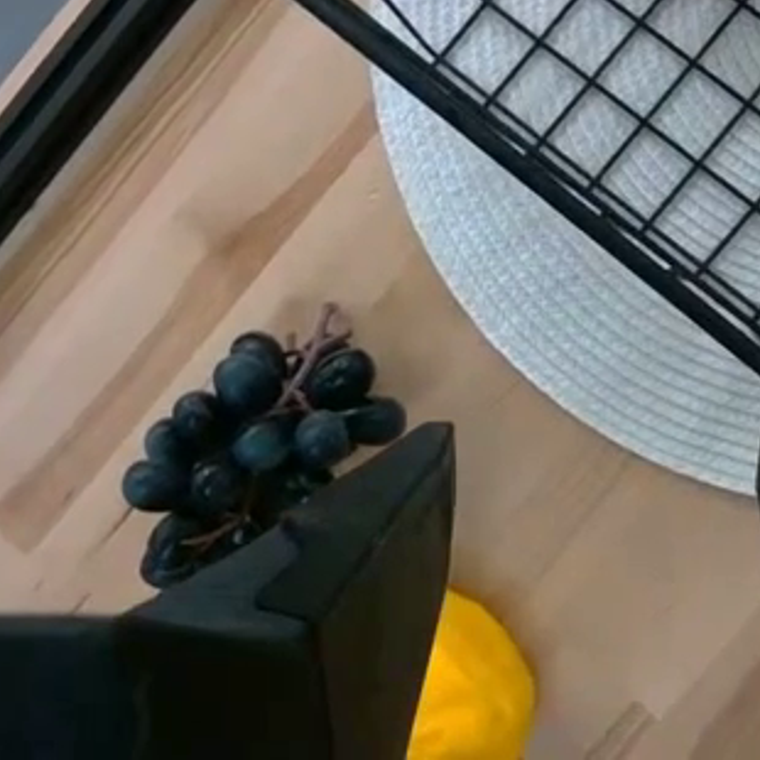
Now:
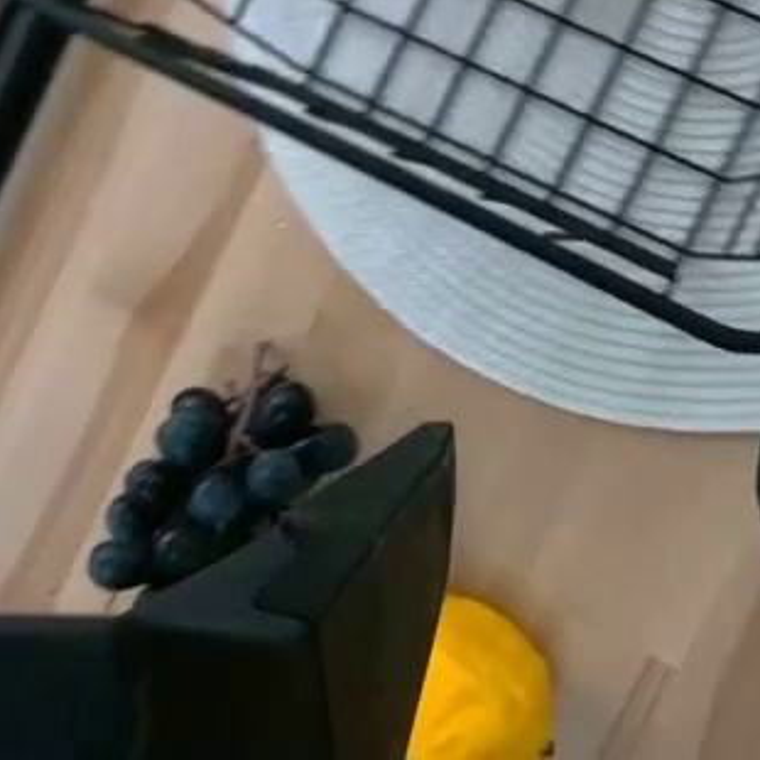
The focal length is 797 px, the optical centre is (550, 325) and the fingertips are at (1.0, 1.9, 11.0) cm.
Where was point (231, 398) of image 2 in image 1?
[290, 351]
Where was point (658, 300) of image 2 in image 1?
out of view
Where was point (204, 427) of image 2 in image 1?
[263, 374]
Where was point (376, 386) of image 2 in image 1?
[430, 371]
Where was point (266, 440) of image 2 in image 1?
[319, 400]
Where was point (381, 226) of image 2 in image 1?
[472, 219]
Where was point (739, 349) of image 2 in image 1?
out of view
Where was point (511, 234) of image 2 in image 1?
[625, 253]
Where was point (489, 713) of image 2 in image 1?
[474, 717]
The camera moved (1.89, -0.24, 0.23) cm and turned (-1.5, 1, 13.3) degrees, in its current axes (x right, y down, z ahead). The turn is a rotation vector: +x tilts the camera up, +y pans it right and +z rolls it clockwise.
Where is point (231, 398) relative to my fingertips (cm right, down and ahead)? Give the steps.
Match in image 1: (290, 351)
Lens distortion: small
Corrected for the turn = (290, 351) rotated by (1.5, -1, -13.3) degrees = (286, 391)
Disparity in x = 286 − 231 = 55 px
Pixels from centre = 286 − 550 = -264 px
Depth = (focal length × move right − pixels from centre × move ahead) / disparity = (797 × 1.89 − (-264) × 0.23) / 55 = (1506.33 − (-60.72)) / 55 = 1567.05 / 55 = 28.5 cm
Right of the camera = (x − centre x) × depth / focal length = (231 − 550) × 28.5 / 797 = -11.4 cm
Down from the camera = (y − centre y) × depth / focal length = (398 − 325) × 28.5 / 797 = 2.6 cm
From the fingertips = (right, down, depth) − fingertips = (-11.4, 2.6, 28.5) − (1.0, 1.9, 11.0) = (-12.4, 0.7, 17.5) cm
Between the fingers? no
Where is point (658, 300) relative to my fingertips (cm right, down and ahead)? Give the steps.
Match in image 1: out of view, so can't triangulate
Depth ≈ 16.1 cm
Right of the camera = (x − centre x) × depth / focal length = (658 − 550) × 16.1 / 797 = 2.2 cm
Down from the camera = (y − centre y) × depth / focal length = (300 − 325) × 16.1 / 797 = -0.5 cm
From the fingertips = (right, down, depth) − fingertips = (2.2, -0.5, 16.1) − (1.0, 1.9, 11.0) = (1.2, -2.4, 5.1) cm
Between the fingers? no
